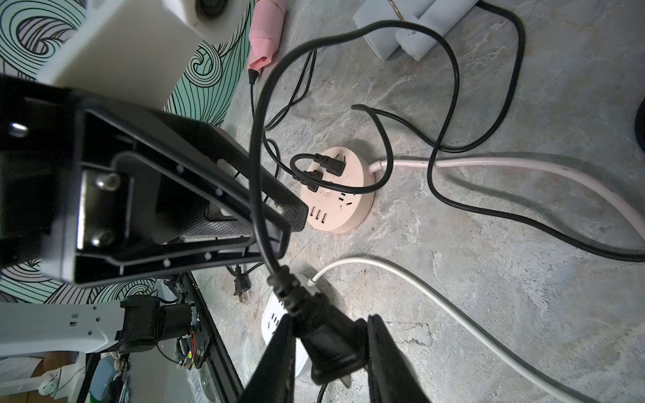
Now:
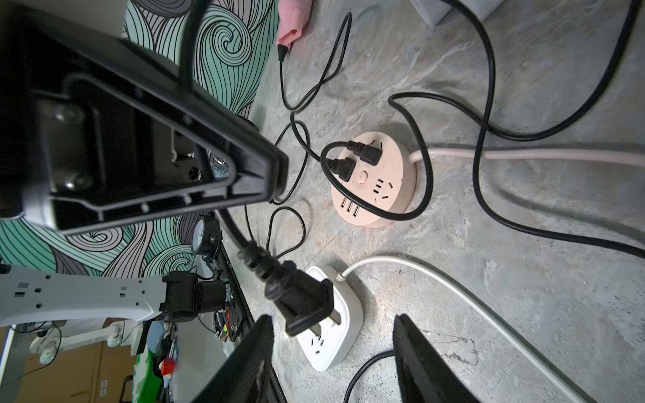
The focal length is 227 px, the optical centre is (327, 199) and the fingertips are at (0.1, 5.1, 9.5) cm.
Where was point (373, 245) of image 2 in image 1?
[341, 250]
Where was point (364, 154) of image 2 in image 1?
[330, 166]
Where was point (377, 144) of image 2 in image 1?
[341, 157]
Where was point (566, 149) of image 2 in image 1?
[485, 157]
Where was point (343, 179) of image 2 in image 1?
[312, 190]
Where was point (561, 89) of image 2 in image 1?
[478, 112]
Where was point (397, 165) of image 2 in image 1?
[358, 175]
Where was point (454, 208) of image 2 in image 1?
[407, 210]
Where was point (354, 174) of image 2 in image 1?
[321, 184]
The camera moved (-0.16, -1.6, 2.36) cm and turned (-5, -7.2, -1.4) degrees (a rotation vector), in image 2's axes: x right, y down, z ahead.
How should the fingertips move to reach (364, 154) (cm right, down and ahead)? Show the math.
In image 1: (330, 166)
Lens distortion: small
Without the rotation = (330, 166) rotated by (5, 7.2, 1.4) degrees = (360, 145)
Shift in y = 145 - 154 = -9 px, too small to triangulate
Depth ≈ 25.3 cm
Right of the camera ≈ 4.2 cm
Down from the camera ≈ -4.7 cm
From the fingertips = (right, down, depth) - fingertips = (4.2, -4.7, 25.3) - (0.1, 5.1, 9.5) = (4.1, -9.8, 15.8) cm
Is that point where the fingertips would close? no
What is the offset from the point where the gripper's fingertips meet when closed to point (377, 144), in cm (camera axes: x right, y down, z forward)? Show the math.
In image 1: (341, 157)
Lens distortion: small
Without the rotation = (341, 157) rotated by (5, 7.2, 1.4) degrees = (372, 136)
Shift in y = 136 - 144 = -8 px, too small to triangulate
Depth ≈ 26.7 cm
Right of the camera ≈ 5.8 cm
Down from the camera ≈ -6.0 cm
From the fingertips = (right, down, depth) - fingertips = (5.8, -6.0, 26.7) - (0.1, 5.1, 9.5) = (5.7, -11.1, 17.2) cm
Is that point where the fingertips would close? no
